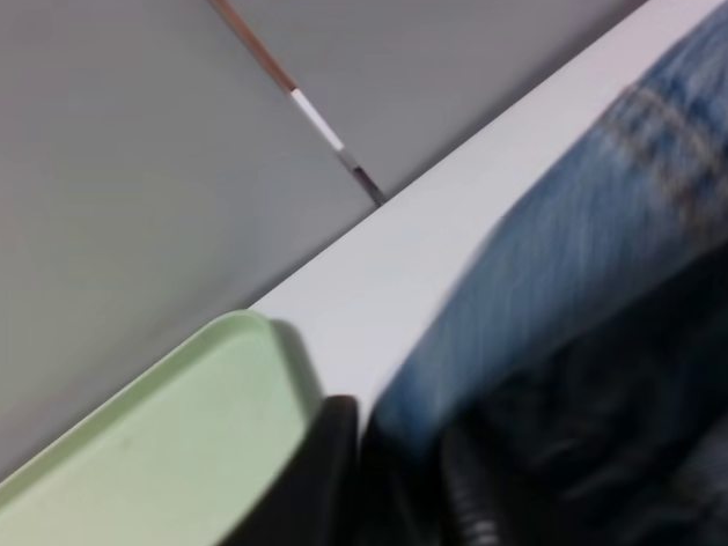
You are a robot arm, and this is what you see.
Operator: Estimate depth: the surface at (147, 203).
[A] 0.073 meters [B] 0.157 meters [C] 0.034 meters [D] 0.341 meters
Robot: D
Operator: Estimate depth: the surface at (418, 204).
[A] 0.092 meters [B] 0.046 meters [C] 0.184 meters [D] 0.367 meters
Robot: D
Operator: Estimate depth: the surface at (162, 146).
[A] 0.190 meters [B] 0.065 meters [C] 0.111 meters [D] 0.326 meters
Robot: D
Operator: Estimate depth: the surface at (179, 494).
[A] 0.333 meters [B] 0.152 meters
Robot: A
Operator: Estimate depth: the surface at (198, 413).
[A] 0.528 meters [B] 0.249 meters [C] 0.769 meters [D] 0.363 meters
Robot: D
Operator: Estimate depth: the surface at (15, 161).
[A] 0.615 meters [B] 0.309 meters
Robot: B
